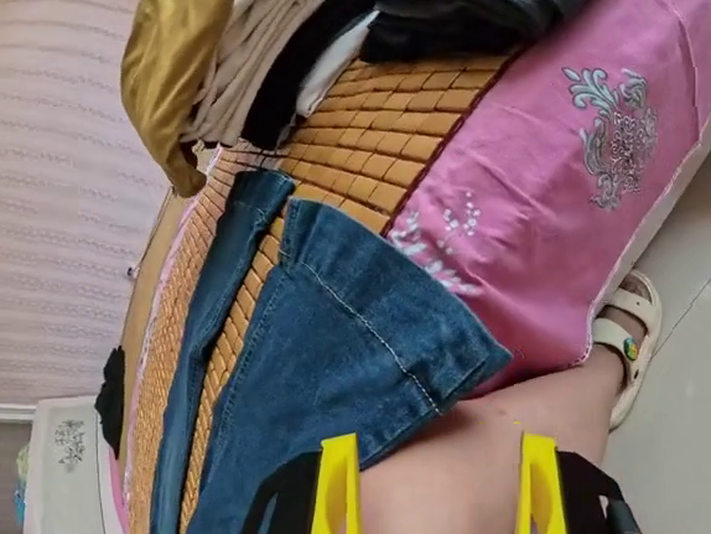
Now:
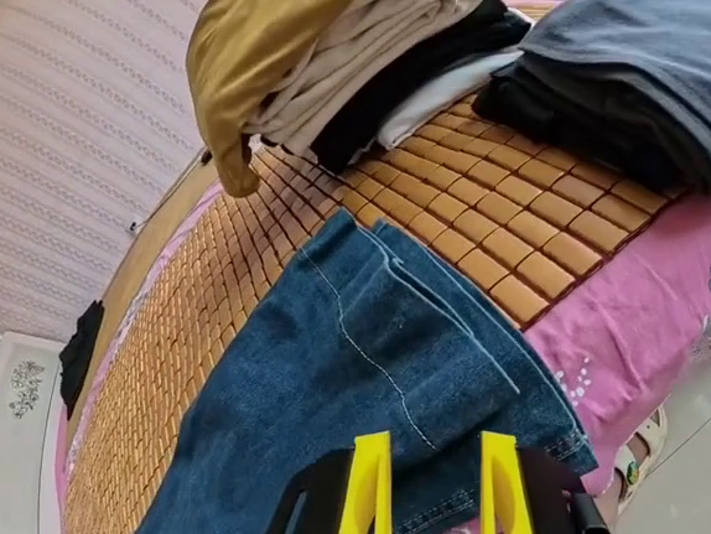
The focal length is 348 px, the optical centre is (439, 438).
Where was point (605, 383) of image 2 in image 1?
[494, 209]
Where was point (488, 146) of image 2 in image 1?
[376, 81]
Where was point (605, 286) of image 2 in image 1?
[468, 134]
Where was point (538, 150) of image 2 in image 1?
[411, 67]
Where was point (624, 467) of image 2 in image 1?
[619, 343]
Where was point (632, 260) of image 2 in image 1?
[487, 107]
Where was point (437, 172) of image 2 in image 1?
[343, 116]
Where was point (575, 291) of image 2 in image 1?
[445, 148]
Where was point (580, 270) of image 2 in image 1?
[445, 131]
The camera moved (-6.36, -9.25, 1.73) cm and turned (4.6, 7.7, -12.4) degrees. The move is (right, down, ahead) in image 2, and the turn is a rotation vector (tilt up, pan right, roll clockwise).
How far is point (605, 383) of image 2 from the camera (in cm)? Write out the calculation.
Match in image 1: (494, 209)
Lens distortion: too large to triangulate
Depth: about 19.9 cm
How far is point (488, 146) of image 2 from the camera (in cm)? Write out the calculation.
Match in image 1: (376, 81)
Lens distortion: too large to triangulate
Depth: about 24.4 cm
